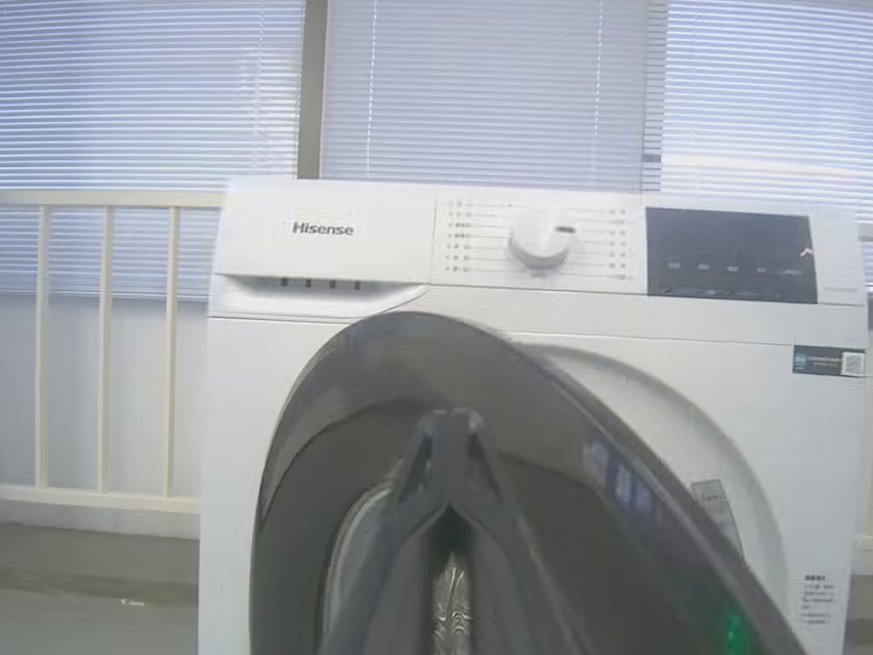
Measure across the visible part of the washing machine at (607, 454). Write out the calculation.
Real size ≈ 56.8 cm
Opposite edges: (205, 445), (863, 461)
Size in the image = √((863 − 205)² + (461 − 445)²) = 658 px
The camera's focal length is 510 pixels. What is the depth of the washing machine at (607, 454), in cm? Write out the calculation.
Distance from the camera = focal length × real size / size in the image = 510 × 56.8 / 658 = 44.0 cm
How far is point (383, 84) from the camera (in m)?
1.283
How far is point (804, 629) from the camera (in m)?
0.415
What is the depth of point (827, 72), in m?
1.222
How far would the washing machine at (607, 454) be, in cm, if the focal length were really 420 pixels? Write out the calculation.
Distance from the camera = focal length × real size / size in the image = 420 × 56.8 / 658 = 36.3 cm
